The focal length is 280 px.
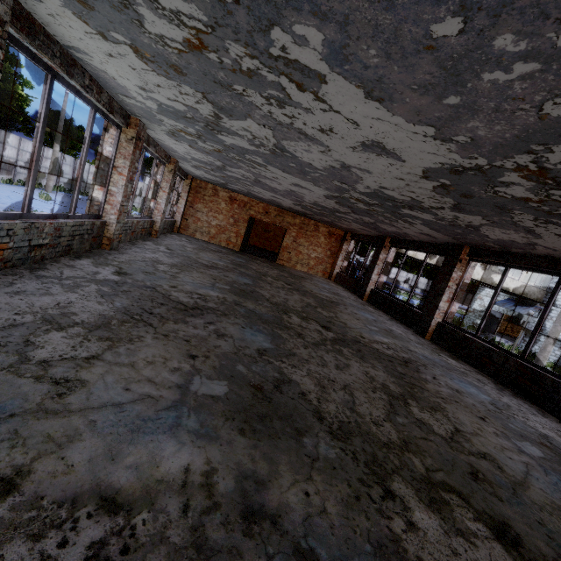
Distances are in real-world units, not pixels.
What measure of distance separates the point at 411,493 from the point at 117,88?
6.96 meters

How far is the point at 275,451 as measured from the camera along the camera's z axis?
2.33m

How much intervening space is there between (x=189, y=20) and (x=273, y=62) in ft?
2.54

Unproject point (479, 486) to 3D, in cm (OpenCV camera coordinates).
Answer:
(197, 203, 277)

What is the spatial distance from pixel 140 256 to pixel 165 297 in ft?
10.2

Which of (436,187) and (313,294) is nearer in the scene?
(436,187)

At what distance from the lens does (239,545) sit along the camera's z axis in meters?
1.57

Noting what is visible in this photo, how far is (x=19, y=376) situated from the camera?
7.31 ft

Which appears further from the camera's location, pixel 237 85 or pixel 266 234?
pixel 266 234

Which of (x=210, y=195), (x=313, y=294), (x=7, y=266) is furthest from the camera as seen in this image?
(x=210, y=195)

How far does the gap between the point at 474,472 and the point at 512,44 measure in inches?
146

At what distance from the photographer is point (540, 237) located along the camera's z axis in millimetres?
5281

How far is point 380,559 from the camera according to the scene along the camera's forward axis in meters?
1.75

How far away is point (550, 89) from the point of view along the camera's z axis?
1.91 metres

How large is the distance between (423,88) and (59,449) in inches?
147

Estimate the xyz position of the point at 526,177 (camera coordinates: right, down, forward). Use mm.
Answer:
(2815, -1179, 3211)

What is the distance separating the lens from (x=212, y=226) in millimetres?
16484

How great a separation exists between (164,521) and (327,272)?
1724cm

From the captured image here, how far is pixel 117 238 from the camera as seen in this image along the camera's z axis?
728 cm

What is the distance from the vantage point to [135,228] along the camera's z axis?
29.9ft

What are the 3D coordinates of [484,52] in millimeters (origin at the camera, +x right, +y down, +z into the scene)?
(1299, -1456, 1788)

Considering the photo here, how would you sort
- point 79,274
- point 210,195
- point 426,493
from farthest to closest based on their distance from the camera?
point 210,195
point 79,274
point 426,493

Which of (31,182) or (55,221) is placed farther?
(55,221)
